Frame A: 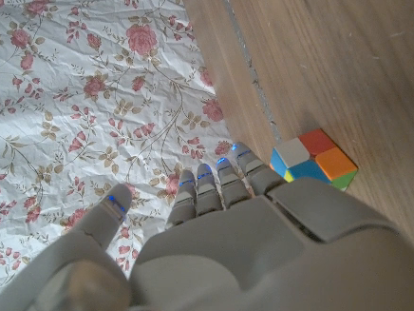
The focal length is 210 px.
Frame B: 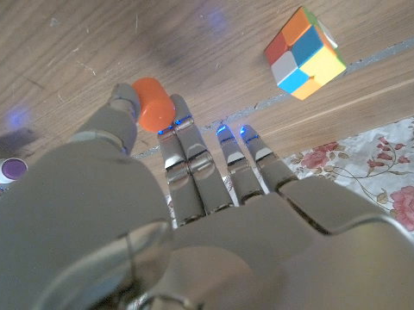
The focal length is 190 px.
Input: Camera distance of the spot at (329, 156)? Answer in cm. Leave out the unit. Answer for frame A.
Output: 18.3
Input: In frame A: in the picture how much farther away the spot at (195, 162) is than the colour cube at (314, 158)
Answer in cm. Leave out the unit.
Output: 33.9
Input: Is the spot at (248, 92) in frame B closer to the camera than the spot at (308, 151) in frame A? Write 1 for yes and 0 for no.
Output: 0
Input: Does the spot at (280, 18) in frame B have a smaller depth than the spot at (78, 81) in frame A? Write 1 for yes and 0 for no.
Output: 1
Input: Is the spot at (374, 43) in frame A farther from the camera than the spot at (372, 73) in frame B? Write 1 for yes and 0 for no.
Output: 0
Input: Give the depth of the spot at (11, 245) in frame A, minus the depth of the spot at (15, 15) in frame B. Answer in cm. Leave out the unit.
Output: 30.8
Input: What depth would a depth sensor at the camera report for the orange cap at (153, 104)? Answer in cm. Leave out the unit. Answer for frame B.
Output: 12.6
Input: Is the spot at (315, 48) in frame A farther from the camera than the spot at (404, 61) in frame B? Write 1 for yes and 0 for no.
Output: 0
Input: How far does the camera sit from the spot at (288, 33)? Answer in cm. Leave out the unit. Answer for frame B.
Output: 18.3
